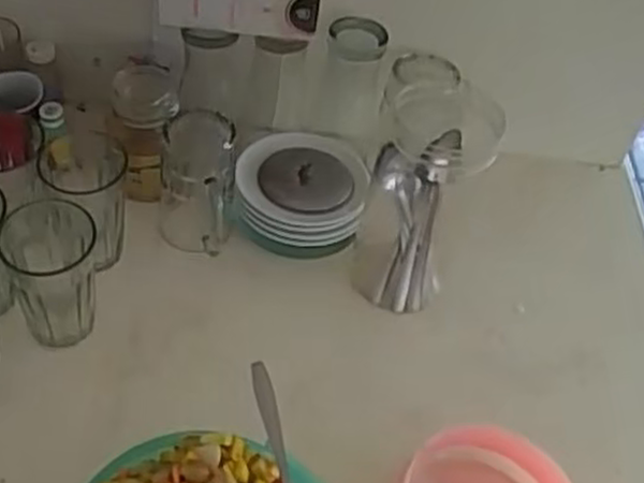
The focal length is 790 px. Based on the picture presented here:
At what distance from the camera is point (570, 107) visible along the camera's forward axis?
92.2 cm

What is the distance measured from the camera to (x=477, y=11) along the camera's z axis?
830mm

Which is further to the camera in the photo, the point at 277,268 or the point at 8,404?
the point at 277,268

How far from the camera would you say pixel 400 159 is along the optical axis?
67.1cm

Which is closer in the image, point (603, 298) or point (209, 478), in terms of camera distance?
point (209, 478)

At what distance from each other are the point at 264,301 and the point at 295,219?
0.273ft

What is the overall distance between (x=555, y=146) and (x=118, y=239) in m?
0.520

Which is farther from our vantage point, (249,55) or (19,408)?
(249,55)

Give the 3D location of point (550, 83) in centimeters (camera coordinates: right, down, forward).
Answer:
(24.3, -17.3, 90.1)

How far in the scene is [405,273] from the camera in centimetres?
77.0

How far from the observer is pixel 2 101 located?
0.781m

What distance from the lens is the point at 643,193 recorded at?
2291 millimetres

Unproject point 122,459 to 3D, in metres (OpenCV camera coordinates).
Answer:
(-0.143, 0.156, 0.564)

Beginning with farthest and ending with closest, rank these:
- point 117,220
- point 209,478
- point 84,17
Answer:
point 84,17
point 117,220
point 209,478

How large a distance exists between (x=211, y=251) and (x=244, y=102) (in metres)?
0.186

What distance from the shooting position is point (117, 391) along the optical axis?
0.681m

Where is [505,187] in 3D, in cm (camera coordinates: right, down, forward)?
(19.8, -6.2, 92.1)

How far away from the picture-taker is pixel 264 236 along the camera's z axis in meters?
0.776

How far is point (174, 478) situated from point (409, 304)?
1.021 feet

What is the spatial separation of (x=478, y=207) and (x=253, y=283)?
27.5 cm

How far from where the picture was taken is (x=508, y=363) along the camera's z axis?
30.47 inches

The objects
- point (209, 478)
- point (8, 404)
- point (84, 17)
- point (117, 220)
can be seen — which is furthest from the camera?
point (84, 17)

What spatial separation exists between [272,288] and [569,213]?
0.344 metres
